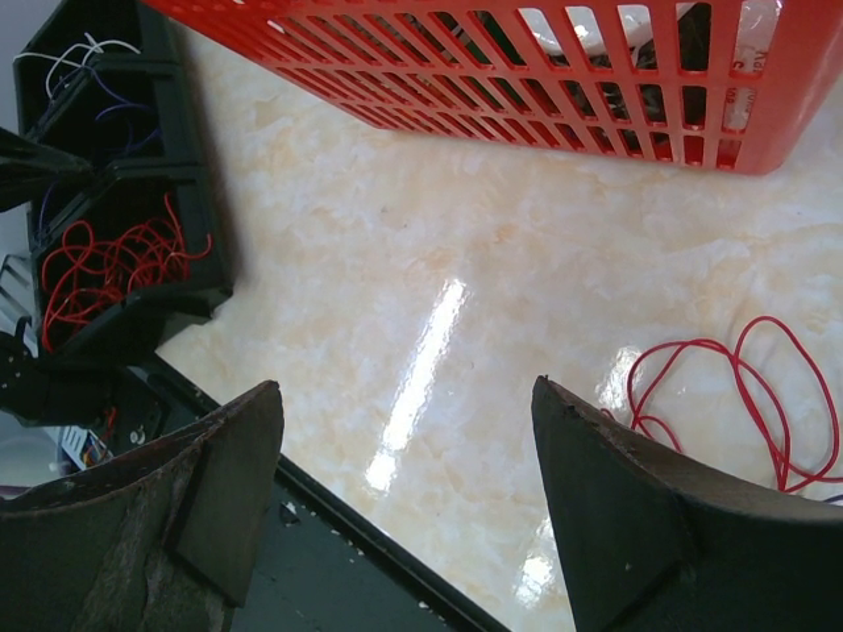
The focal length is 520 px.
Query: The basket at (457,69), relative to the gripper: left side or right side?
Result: right
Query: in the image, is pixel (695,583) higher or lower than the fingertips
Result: lower
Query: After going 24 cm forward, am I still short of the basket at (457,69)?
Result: no
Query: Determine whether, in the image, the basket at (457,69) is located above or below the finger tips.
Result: above
